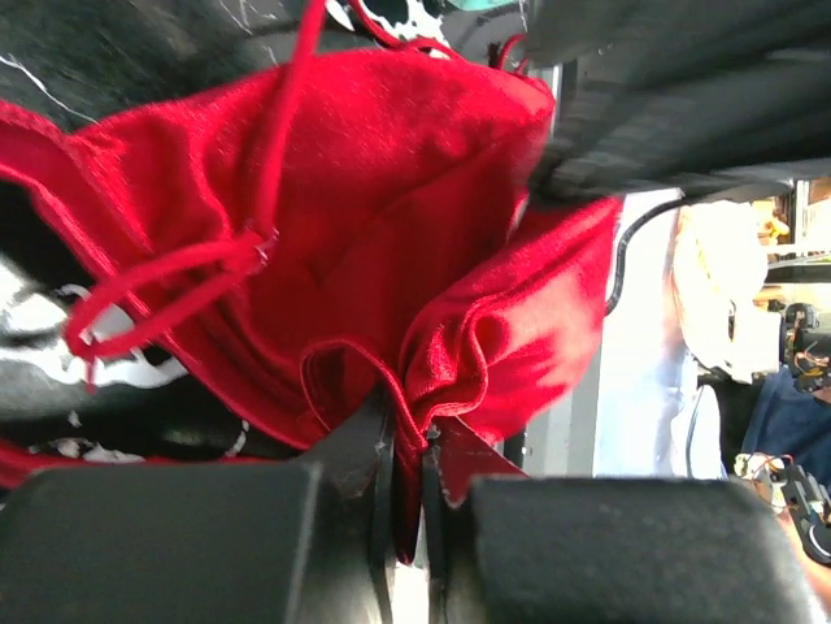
Within 10mm, is the end effector aimed at the bra located at [390, 221]?
Answer:
no
